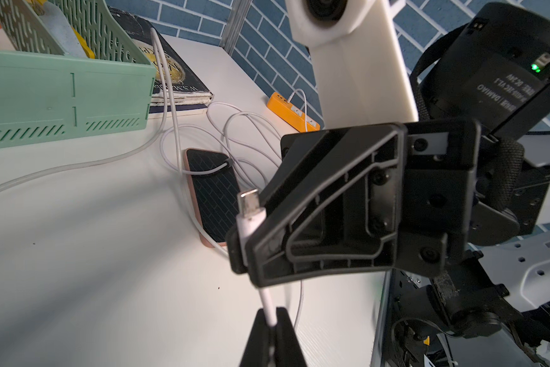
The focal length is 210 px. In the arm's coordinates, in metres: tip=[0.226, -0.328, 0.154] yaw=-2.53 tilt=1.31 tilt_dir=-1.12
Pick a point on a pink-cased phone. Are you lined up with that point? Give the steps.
Pink-cased phone: pixel (215, 197)
Where the gripper would land if it went straight down: (183, 361)
Gap right in the image ≈ -0.010 m (measured in the arm's xy plane; from this camera angle, the point appears right of the landing spot)
Gap up in the image ≈ 0.158 m
Image right, in the arm's axes = (cos(yaw), sin(yaw)) = (cos(-2.53), sin(-2.53)) = (-0.819, -0.574)
Image up, in the arm's axes = (-sin(yaw), cos(yaw)) = (0.574, -0.819)
Move = gap right · image right + gap up · image up = -0.010 · (-0.819, -0.574) + 0.158 · (0.574, -0.819) = (0.099, -0.124) m
Target = tip + move = (0.226, -0.328) + (0.099, -0.124) = (0.325, -0.452) m
Distance to move = √(0.099² + (-0.124)²) = 0.159 m
Lined up (within 0.02 m)? 0.159 ≥ 0.02, so no
